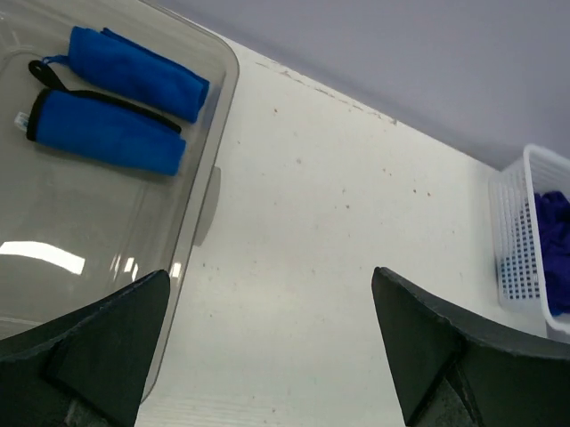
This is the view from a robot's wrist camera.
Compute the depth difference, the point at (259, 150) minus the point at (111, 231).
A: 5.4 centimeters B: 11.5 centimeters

B: 11.5 centimeters

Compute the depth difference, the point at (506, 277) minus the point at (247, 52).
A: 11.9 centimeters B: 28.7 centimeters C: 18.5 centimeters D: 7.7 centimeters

A: 11.9 centimeters

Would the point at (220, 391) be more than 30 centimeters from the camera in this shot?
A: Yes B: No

A: Yes

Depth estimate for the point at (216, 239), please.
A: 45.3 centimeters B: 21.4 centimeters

A: 45.3 centimeters

